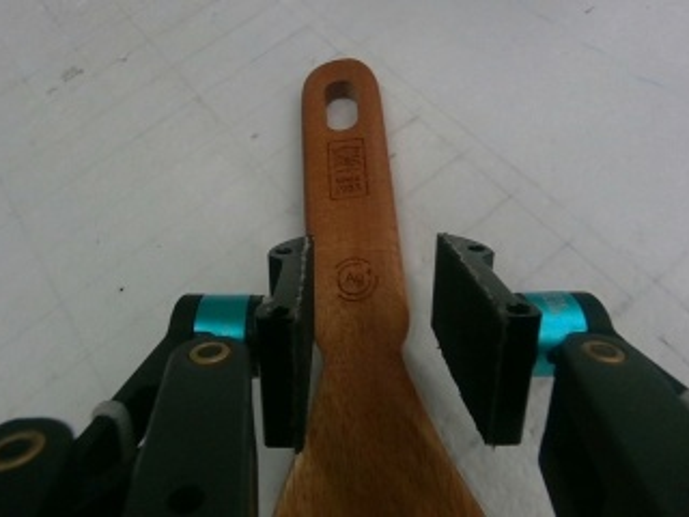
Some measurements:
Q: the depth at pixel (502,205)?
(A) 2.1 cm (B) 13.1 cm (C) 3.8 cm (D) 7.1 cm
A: B
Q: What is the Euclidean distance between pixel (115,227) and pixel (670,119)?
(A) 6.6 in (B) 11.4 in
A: A
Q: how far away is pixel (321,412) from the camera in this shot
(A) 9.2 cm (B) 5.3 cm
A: A
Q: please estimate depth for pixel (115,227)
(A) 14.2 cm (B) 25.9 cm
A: A
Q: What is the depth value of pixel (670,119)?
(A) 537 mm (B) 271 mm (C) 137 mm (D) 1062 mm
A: C
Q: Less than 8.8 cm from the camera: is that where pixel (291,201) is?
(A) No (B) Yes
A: A
